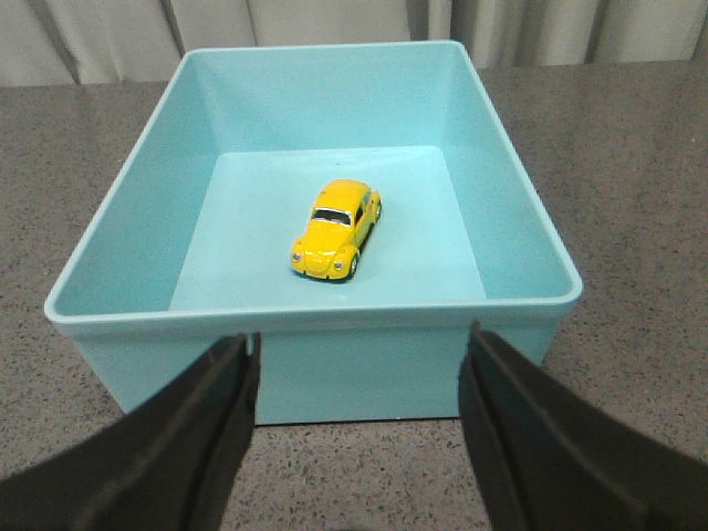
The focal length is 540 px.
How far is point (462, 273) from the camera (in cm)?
39.4
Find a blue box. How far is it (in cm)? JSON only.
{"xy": [178, 266], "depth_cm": 39.6}
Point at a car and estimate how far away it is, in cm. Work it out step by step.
Position in the image: (345, 212)
Edges: (309, 218), (363, 242)
Size in the image = sqrt((363 - 309)^2 + (242 - 218)^2) = 59 px
Physical size: about 4.4 cm
Depth = focal length * physical size / size in the image = 540 * 4.4 / 59 = 40.3 cm
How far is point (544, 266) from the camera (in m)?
0.273
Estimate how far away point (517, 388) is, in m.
0.089
